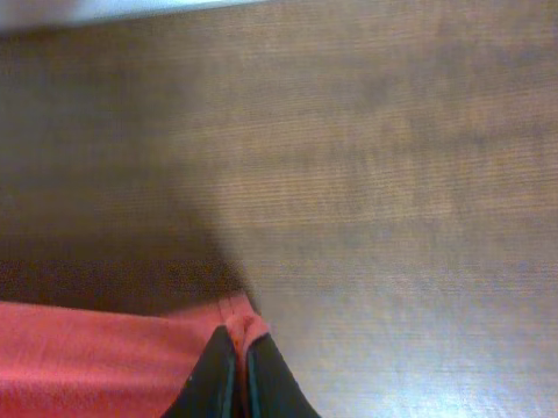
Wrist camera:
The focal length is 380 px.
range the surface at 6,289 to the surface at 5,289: 0.1 centimeters
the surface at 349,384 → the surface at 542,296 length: 12.2 centimeters
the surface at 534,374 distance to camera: 23.0 centimeters
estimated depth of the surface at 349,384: 23.2 centimeters
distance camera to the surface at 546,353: 23.0 centimeters
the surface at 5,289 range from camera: 24.2 centimeters
